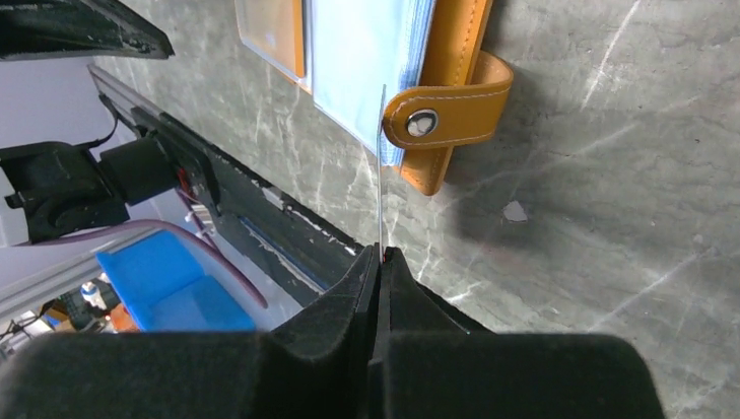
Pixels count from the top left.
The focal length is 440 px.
Prompt: Give the depth of the spot at pixel (11, 154) relative to the camera.
Response: Approx. 40.2 centimetres.

Prompt: camera-to-spot at pixel (124, 71) minus camera-to-spot at pixel (447, 163)?
Response: Approx. 36.1 centimetres.

Prompt: Kindly provide the distance between the spot at pixel (124, 71) and the spot at pixel (11, 154).
Response: Approx. 17.0 centimetres.

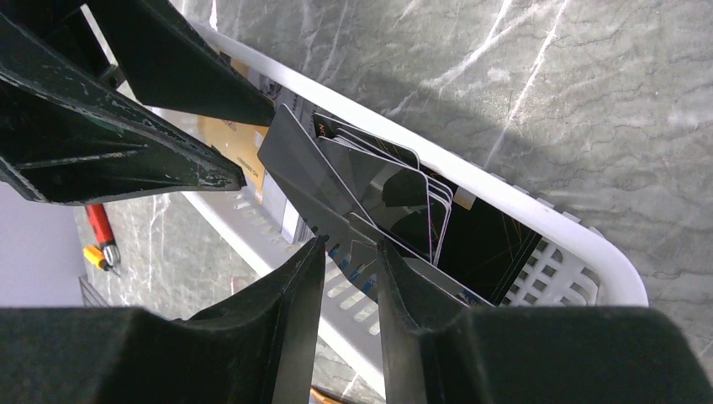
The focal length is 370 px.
Prompt: Give the depth of the spot at pixel (225, 194) relative to the camera.
Response: Approx. 23.4 centimetres.

Prompt: camera-to-spot at pixel (348, 19) minus camera-to-spot at pixel (648, 119)?
Response: Approx. 6.5 centimetres.

Prompt: Kindly provide the distance between the spot at pixel (94, 119) and the spot at pixel (225, 194).
Response: Approx. 10.3 centimetres.

